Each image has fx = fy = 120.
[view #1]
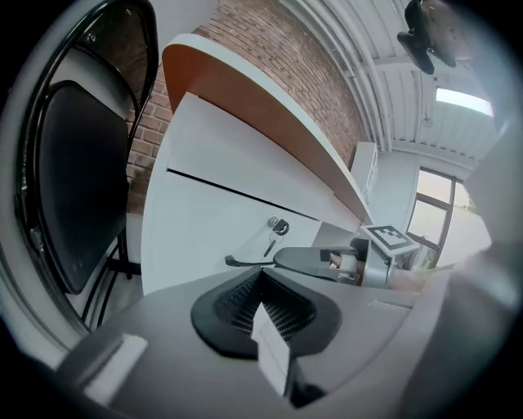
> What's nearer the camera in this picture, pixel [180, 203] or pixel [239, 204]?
Looks like pixel [180, 203].
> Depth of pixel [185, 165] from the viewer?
Pixel [185, 165] sits about 109 mm away.
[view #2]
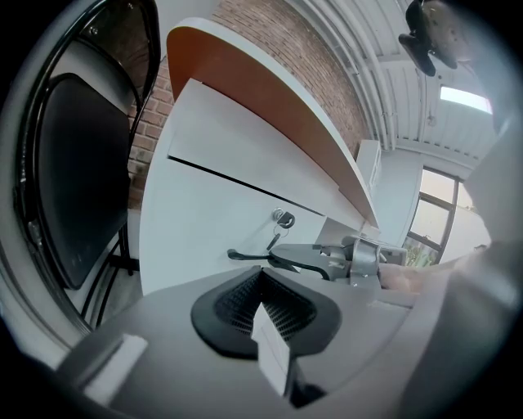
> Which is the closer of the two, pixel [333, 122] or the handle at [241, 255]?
Looks like the handle at [241, 255].
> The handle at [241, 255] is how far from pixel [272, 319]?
The distance is about 96 mm.
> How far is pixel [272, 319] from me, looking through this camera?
It's about 86 mm away.
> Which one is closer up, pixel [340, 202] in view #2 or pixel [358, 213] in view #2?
Pixel [340, 202] in view #2 is nearer the lens.
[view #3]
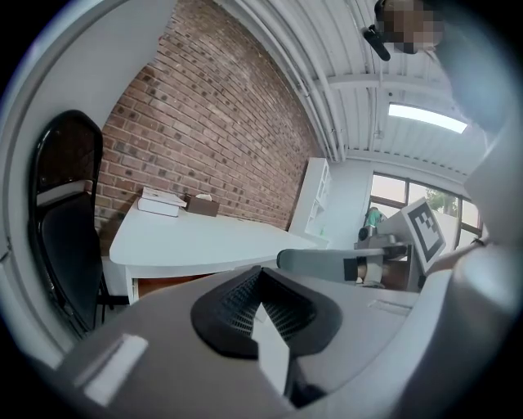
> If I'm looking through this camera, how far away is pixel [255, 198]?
It's 1260 mm away.
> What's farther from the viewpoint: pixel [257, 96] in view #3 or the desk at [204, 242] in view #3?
Pixel [257, 96] in view #3 is more distant.
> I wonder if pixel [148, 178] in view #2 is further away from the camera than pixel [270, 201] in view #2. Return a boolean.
False
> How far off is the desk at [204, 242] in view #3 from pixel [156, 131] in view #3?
About 693 mm, straight-line.
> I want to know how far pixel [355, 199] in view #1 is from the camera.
Depth: 254 mm.
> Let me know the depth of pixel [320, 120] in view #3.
Somewhere near 1776 mm.
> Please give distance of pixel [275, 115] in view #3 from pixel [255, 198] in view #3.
They're about 964 mm apart.
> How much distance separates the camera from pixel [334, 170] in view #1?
Depth: 163 mm.
